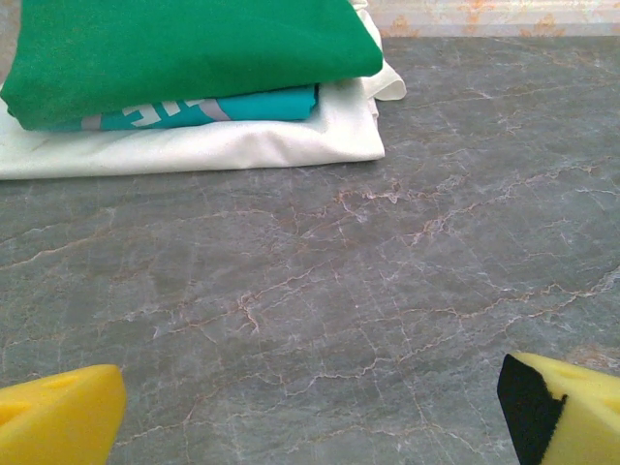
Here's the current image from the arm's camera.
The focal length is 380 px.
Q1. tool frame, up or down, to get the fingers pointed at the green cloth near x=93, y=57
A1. Up

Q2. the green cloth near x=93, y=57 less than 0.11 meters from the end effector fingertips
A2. No

